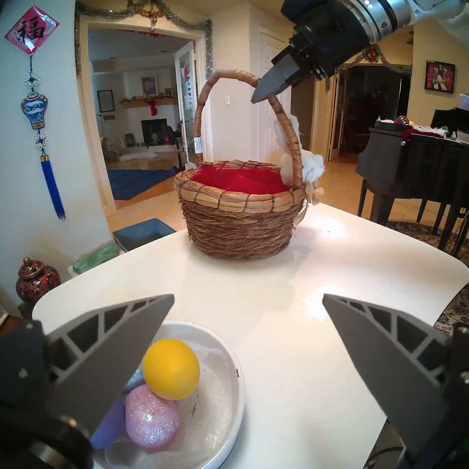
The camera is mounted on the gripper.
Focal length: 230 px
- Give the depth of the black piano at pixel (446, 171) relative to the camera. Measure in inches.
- 36in
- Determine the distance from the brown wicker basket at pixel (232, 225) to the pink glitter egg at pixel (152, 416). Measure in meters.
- 0.24m
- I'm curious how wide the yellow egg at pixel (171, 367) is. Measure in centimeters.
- 4cm
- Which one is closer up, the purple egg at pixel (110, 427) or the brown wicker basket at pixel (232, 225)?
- The purple egg
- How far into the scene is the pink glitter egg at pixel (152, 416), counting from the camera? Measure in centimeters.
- 14cm
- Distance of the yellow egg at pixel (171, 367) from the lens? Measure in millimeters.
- 150mm
